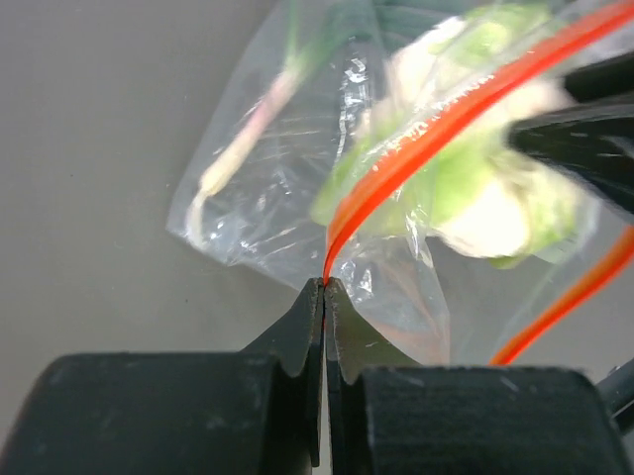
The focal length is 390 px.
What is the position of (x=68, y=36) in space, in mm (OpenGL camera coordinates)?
(-167, 133, -252)

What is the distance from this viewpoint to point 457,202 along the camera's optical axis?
0.16 metres

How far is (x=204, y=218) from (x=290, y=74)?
118 mm

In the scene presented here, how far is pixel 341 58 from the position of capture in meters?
0.27

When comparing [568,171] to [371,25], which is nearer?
[568,171]

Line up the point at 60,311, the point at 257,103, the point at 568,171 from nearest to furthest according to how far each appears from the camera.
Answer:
1. the point at 568,171
2. the point at 60,311
3. the point at 257,103

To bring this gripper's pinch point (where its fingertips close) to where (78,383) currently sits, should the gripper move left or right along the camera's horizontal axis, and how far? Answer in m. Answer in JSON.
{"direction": "left", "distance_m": 0.022}

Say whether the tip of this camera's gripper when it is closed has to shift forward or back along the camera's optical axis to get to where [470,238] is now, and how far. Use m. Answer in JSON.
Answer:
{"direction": "forward", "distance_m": 0.021}

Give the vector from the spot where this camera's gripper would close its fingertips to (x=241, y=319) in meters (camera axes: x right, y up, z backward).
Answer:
(-0.053, -0.033, -0.102)

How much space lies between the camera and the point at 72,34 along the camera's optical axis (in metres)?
0.25

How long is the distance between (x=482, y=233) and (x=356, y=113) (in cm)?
12.9

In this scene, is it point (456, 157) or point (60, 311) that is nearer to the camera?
point (456, 157)

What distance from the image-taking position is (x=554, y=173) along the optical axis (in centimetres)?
16.8

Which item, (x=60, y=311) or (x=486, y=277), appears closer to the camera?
(x=60, y=311)

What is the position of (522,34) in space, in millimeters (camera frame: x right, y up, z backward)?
(85, 87, -163)

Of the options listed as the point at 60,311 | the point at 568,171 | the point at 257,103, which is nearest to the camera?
the point at 568,171

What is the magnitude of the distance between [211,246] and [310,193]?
0.07 metres

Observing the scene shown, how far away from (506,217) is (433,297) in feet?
0.38

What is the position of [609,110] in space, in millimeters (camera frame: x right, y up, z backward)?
(96, 43, -127)

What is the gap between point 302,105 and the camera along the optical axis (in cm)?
26.7

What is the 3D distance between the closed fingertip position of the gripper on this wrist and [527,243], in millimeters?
98

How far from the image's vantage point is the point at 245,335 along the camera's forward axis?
25.0 cm

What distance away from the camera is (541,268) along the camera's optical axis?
11.42 inches

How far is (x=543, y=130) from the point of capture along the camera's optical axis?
0.14 metres

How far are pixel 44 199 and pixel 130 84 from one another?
0.302 feet

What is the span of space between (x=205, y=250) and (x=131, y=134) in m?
0.09

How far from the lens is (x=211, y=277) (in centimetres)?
25.1
